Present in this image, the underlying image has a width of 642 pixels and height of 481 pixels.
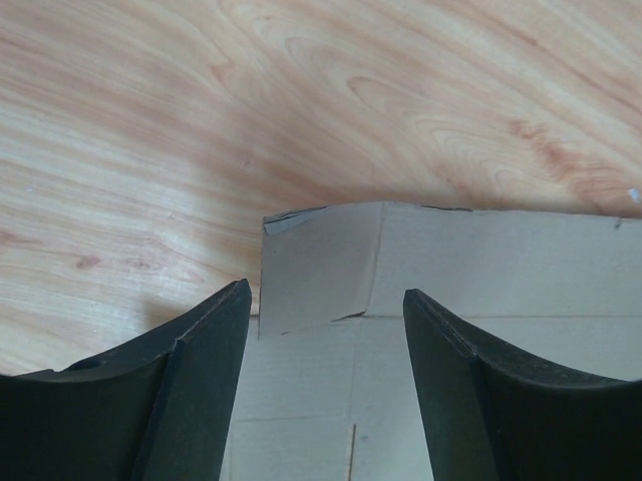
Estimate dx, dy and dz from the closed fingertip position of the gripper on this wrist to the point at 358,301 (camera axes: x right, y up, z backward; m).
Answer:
(0.016, -0.010, -0.045)

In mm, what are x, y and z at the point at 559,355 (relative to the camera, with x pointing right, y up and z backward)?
(133, -64, -223)

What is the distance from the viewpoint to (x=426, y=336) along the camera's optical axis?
0.371ft

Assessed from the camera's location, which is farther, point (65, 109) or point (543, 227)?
point (543, 227)

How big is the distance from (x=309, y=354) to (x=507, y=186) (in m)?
0.13

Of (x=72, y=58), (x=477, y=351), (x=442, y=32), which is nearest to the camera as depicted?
(x=477, y=351)

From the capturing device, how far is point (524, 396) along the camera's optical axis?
5.7 cm

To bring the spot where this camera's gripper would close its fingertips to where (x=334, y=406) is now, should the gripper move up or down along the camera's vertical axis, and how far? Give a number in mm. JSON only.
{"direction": "down", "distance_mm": 66}

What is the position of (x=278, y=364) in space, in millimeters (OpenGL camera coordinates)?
(-24, -59, -193)

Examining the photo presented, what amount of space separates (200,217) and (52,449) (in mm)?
132

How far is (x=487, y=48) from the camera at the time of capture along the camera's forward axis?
183 millimetres

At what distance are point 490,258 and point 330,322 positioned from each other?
0.293 ft

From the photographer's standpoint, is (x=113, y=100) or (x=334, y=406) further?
(x=334, y=406)

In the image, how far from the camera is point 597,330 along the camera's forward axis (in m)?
0.23

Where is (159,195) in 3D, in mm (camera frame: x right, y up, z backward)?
(-73, 21, -169)

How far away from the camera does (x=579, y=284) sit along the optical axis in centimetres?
21.7

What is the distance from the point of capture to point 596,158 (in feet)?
0.67

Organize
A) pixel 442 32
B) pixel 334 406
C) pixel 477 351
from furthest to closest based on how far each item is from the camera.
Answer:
pixel 334 406
pixel 442 32
pixel 477 351

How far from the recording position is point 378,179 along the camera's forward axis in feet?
0.61

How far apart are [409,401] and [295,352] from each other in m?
0.07

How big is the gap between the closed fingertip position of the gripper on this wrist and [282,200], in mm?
52

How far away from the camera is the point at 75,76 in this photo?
0.15 m

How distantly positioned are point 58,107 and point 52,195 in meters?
0.04

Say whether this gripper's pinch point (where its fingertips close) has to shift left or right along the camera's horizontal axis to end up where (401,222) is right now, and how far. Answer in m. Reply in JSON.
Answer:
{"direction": "right", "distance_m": 0.037}

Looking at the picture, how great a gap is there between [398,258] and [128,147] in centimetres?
13.2

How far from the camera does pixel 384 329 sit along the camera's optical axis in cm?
20.0

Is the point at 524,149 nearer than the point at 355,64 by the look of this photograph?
No
